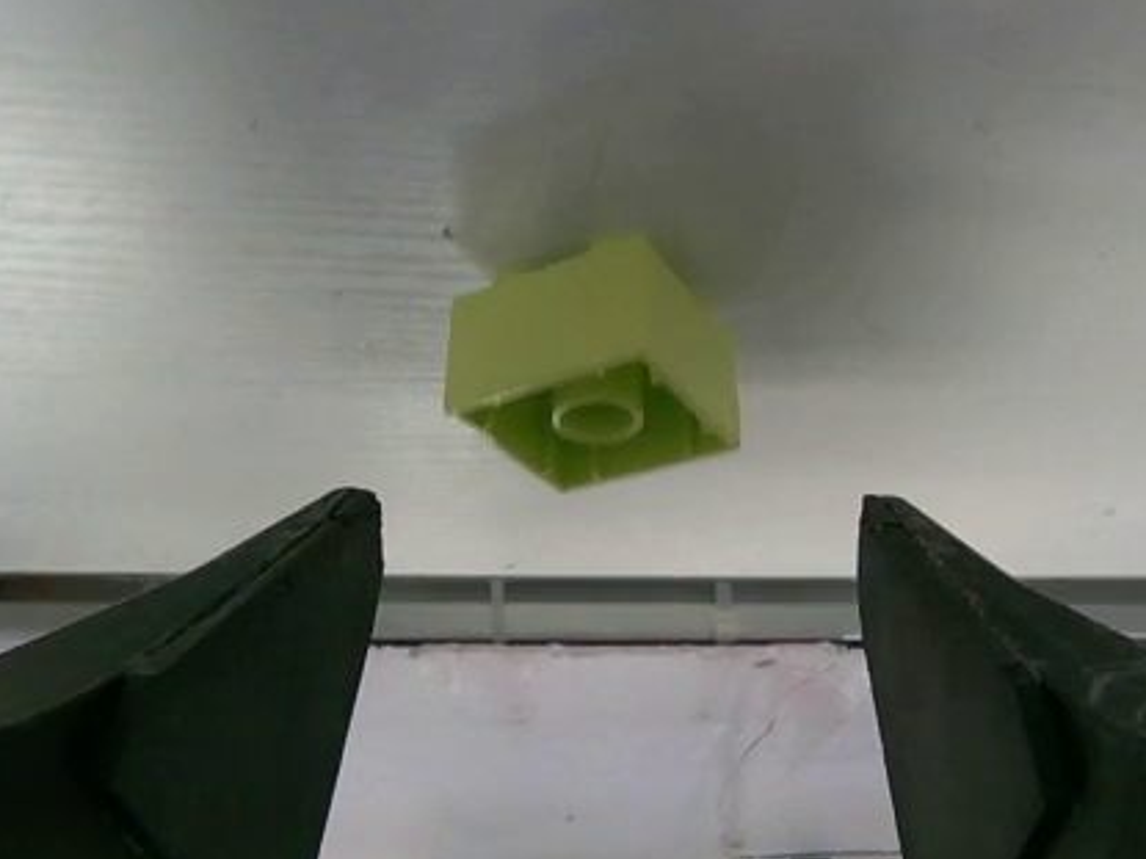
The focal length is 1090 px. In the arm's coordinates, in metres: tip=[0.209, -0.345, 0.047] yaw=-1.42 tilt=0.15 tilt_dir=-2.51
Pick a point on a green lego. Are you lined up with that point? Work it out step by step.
Green lego: pixel (584, 363)
Going straight down, the gripper lands at: (609, 435)
Gap right in the image ≈ -0.002 m
Gap up in the image ≈ 0.019 m
Image right, in the arm's axes = (cos(yaw), sin(yaw)) = (cos(-1.42), sin(-1.42)) = (0.150, -0.989)
Image up, in the arm's axes = (-sin(yaw), cos(yaw)) = (0.989, 0.150)
Move = gap right × image right + gap up × image up = -0.002 × (0.150, -0.989) + 0.019 × (0.989, 0.150) = (0.018, 0.005) m
Goal = tip + move = (0.209, -0.345) + (0.018, 0.005) = (0.227, -0.340) m
Length of the move = √(0.018² + 0.005²) = 0.019 m
Lined up (within 0.02 m)? 0.019 < 0.02, so yes
